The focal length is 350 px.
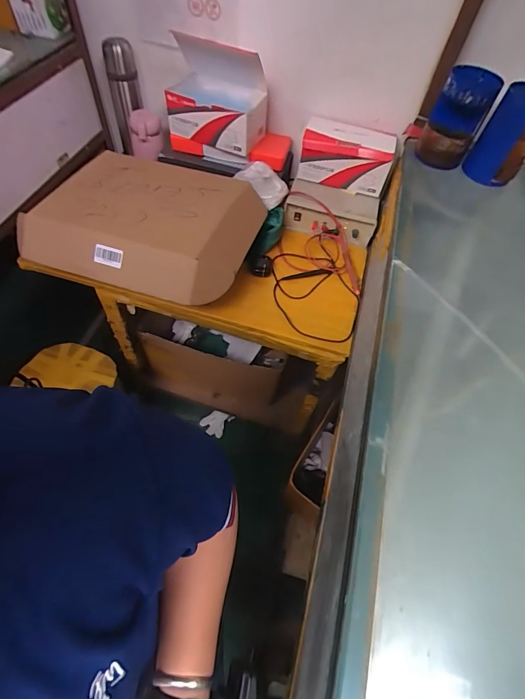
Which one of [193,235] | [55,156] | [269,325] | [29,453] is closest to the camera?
[29,453]

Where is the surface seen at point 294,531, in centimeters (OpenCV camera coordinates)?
(8.1, 45.6, 88.9)

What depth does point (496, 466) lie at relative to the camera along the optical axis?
1.843ft

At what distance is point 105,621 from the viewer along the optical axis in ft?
0.641

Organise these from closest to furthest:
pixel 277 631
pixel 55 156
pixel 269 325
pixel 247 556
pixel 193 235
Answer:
pixel 193 235, pixel 269 325, pixel 55 156, pixel 277 631, pixel 247 556

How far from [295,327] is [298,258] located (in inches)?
6.87

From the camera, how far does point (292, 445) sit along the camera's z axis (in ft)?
3.328

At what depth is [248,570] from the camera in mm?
937

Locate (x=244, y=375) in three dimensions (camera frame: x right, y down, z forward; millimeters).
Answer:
(-45, 68, 922)

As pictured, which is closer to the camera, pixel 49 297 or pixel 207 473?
pixel 207 473

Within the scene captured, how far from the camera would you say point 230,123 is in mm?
688

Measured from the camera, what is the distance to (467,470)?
1.933 ft

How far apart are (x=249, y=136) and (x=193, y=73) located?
18.7 cm

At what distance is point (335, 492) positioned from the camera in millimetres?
470

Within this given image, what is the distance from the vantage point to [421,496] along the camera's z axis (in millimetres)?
644

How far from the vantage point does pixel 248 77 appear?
0.686 meters

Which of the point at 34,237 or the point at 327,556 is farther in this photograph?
the point at 34,237

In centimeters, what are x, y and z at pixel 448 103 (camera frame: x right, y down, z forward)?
(31.0, -41.1, 58.7)

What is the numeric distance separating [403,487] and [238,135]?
0.757m

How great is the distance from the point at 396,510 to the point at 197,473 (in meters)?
0.537

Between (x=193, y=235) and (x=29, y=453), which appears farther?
(x=193, y=235)

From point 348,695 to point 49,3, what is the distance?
111.9 cm

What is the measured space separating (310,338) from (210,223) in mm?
270
